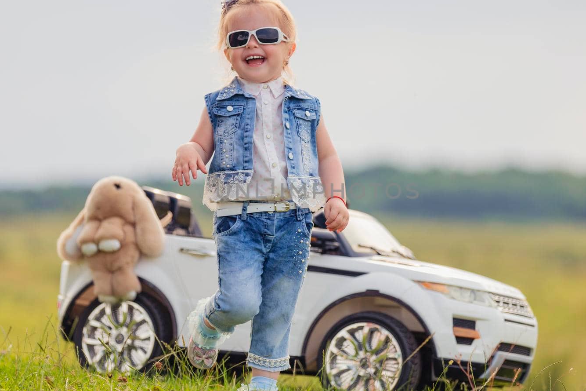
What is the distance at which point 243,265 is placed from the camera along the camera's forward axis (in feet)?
30.2

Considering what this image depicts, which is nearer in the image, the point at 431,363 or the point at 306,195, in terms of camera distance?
the point at 306,195

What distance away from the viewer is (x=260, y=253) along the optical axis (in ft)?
30.6

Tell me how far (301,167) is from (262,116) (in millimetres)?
359

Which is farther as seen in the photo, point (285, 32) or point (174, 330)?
point (174, 330)

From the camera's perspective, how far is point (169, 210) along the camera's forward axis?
15251 millimetres

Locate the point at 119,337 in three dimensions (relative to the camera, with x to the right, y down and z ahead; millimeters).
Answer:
(-1391, 1139, 13587)

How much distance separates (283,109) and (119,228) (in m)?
4.45

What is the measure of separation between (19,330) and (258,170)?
4.64 m

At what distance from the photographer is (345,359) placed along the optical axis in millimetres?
12743

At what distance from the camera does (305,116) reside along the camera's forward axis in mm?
9576

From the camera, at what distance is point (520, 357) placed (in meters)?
13.3

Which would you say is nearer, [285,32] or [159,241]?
[285,32]

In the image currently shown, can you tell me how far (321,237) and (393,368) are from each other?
134cm

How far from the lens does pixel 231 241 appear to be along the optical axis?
9.23 meters

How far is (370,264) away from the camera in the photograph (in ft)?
43.6

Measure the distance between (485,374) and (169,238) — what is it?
289cm

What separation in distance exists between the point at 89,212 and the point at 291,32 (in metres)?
4.68

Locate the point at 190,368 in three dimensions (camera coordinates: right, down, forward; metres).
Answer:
(-0.60, 1.02, 9.92)

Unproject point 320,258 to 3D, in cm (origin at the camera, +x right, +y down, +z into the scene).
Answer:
(22, 50, 1335)

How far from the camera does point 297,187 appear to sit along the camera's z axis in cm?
924
